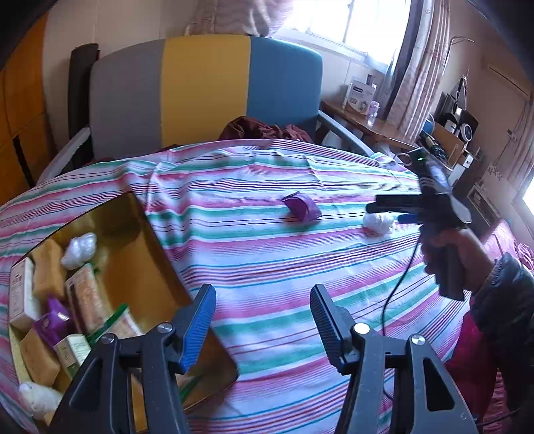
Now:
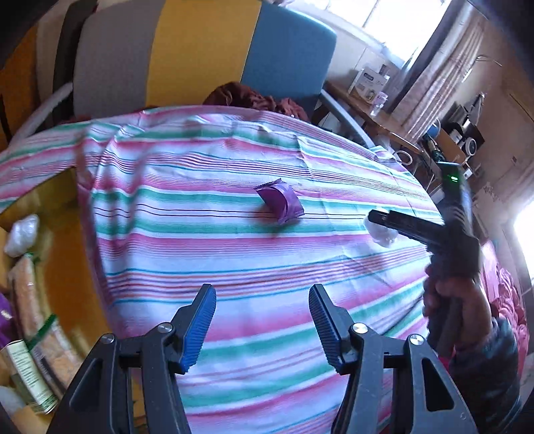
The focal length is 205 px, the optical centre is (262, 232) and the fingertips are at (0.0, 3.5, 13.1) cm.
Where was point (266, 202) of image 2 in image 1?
[291, 210]
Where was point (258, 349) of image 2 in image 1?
[303, 317]
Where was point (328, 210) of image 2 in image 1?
[341, 211]
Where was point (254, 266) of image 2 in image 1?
[290, 257]
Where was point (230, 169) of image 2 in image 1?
[258, 189]
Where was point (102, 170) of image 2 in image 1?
[151, 196]
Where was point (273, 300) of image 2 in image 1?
[309, 279]
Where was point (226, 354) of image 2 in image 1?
[279, 323]
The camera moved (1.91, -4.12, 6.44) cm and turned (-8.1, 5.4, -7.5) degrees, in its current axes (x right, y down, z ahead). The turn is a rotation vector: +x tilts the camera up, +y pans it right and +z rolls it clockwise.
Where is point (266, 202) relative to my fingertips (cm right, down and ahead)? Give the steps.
Same point in image 1: (291, 210)
Lens distortion: small
Corrected for the turn = (291, 210) rotated by (8.1, -5.4, 7.5) degrees = (277, 183)
Parallax in y = 183 - 202 = -19 px
Pixels from centre = 183 - 232 = -49 px
Depth = (focal length * move down - pixels from centre * move ahead) / parallax = (205 * (-4.12) - (-49) * 6.44) / (-19) = (-844.6 - (-315.56)) / (-19) = -529.04 / (-19) = 27.8 cm
Right of the camera = (x - centre x) * depth / focal length = (266 - 262) * 27.8 / 205 = 0.5 cm
Down from the camera = (y - centre y) * depth / focal length = (202 - 232) * 27.8 / 205 = -4.1 cm
Offset = (right, down, depth) - fingertips = (0.5, -4.1, 27.8) - (0.0, 3.5, 13.1) = (0.5, -7.6, 14.7) cm
Is that point where the fingertips would close? no
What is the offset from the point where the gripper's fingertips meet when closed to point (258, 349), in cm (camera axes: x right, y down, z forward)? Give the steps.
Same point in image 1: (303, 317)
Lens distortion: too large to triangulate
Depth by eye: about 17.6 cm
Right of the camera: about -0.4 cm
Down from the camera: about 11.3 cm
Offset = (right, down, depth) - fingertips = (-0.4, 11.3, 17.6) - (0.0, 3.5, 13.1) = (-0.4, 7.8, 4.5) cm
Is that point where the fingertips would close? no
